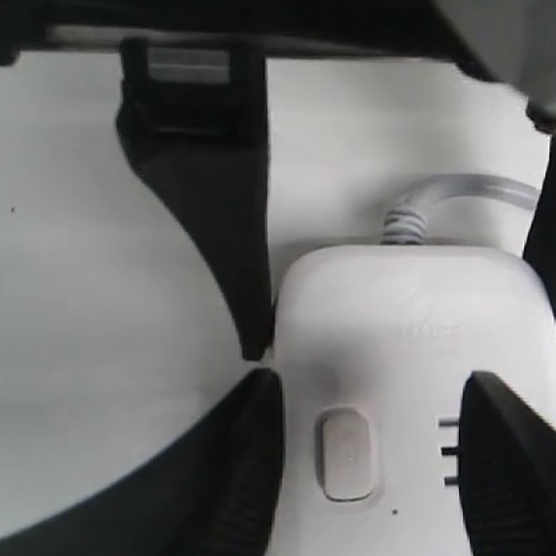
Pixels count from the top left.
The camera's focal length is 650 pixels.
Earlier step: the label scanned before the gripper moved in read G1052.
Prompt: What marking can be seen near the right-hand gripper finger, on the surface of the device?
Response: Three short dark lines

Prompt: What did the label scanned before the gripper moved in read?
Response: G1052

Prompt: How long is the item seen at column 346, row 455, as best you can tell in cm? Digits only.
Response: 1.9

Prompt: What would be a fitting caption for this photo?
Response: A robot gripper hovers over a pale, rounded device with a cord on a plain light surface.

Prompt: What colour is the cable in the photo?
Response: The cable is grey.

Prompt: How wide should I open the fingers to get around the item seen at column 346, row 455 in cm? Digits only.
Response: 1.2

